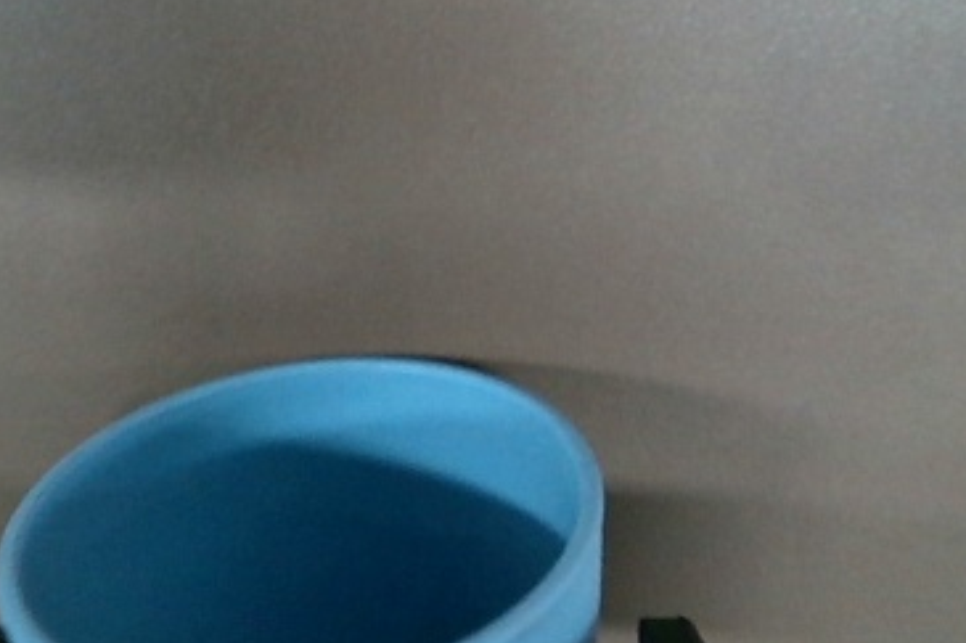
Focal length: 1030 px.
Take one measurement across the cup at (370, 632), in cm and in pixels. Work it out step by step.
True size ≈ 7.2 cm
Edges: (3, 632), (596, 632)
Apparent size = 596 − 3 = 593 px
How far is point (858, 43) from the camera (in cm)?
14.2
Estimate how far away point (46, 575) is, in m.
0.141
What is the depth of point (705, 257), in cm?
15.4
